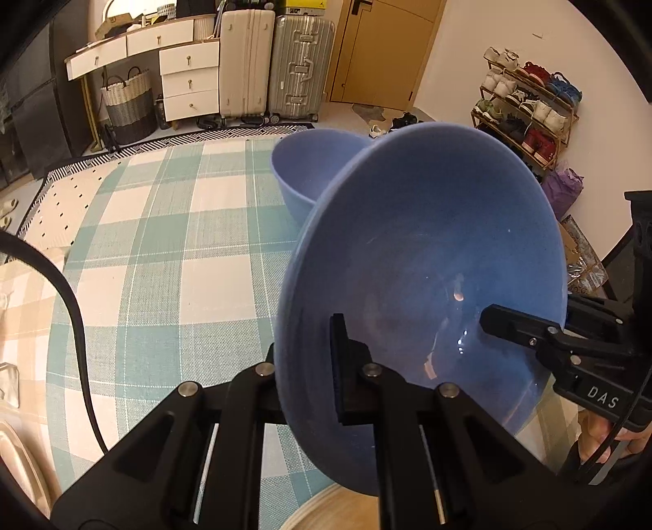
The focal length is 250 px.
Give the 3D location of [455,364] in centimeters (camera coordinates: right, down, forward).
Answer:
(8.7, 7.0, 13.2)

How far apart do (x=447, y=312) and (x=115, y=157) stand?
1.605 metres

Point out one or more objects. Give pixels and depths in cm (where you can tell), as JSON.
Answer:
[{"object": "shoe rack", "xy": [529, 105]}, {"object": "black cable", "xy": [69, 310]}, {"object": "large blue bowl", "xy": [427, 261], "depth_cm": 13.1}]

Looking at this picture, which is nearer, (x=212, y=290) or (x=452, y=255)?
(x=452, y=255)

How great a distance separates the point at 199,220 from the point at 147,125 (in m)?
1.424

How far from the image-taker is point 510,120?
103.6cm

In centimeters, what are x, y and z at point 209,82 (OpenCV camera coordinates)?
(-59.5, -93.4, 101.7)

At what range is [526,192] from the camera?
3.55 inches

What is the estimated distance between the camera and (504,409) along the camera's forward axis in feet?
0.312

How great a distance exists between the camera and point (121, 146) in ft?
3.447

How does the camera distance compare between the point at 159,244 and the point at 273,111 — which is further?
the point at 273,111

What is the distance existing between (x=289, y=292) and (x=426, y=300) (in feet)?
0.329

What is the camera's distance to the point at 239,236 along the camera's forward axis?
26.5 cm

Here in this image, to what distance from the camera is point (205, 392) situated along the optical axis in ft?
0.212

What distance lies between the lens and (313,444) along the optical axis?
0.070 meters

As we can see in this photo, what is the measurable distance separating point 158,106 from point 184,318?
1.537 m

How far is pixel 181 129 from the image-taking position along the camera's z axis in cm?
119.4

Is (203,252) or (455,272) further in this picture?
(203,252)
